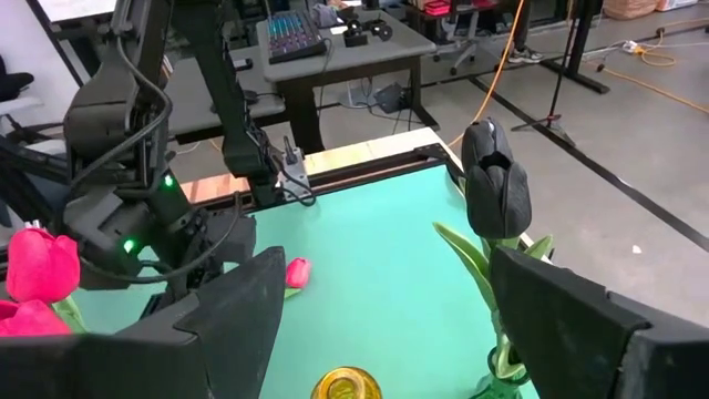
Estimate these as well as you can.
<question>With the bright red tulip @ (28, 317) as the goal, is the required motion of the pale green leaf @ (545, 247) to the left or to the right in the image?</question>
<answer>left</answer>
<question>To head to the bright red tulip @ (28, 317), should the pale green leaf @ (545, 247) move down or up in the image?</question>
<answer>down</answer>
